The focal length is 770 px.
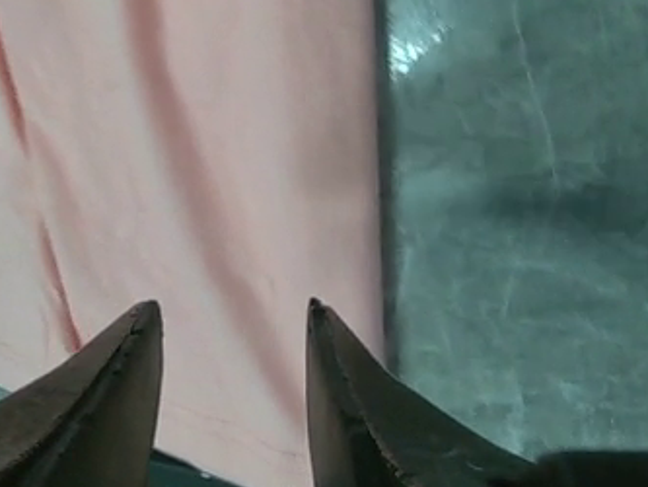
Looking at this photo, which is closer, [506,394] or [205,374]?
[506,394]

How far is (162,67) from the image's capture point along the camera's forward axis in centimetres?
18.5

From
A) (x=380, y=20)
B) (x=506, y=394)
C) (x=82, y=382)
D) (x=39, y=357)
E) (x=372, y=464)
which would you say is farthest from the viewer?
(x=39, y=357)

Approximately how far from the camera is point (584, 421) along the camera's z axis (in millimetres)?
182

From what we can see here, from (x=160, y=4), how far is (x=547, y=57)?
0.088 m

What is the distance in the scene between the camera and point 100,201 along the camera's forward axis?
22.5 centimetres

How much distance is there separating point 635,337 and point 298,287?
0.265 feet

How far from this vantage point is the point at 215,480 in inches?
10.69

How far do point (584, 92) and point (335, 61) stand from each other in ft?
0.166

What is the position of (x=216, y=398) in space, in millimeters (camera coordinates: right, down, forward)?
(-34, 49, 240)

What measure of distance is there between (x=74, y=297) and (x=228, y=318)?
0.220ft

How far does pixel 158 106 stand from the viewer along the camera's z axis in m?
0.194

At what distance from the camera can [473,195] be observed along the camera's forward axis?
16.4 cm

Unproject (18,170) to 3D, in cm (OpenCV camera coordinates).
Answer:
(-9.8, -2.3, 23.7)

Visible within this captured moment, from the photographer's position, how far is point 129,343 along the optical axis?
4.63 inches

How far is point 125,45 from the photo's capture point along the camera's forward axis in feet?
0.612

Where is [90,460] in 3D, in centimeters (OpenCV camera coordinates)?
(-2.8, 2.6, 9.1)

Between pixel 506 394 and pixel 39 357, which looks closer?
pixel 506 394

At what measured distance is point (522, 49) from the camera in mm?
144

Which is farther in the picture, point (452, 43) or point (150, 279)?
point (150, 279)

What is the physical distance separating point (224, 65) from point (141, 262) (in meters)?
0.079

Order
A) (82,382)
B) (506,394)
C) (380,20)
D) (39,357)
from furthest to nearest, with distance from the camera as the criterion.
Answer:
(39,357), (506,394), (380,20), (82,382)
